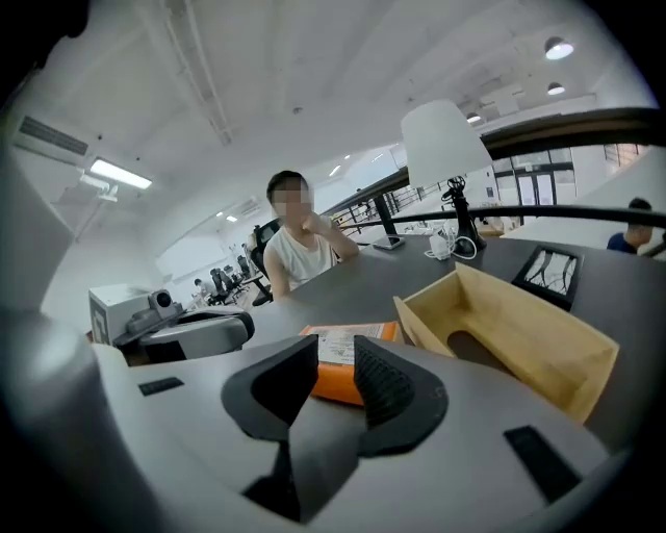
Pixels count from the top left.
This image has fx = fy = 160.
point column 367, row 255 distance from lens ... 0.65 meters
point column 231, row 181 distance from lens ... 2.67 meters
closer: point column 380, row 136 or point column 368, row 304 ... point column 368, row 304
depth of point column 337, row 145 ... 2.97 meters
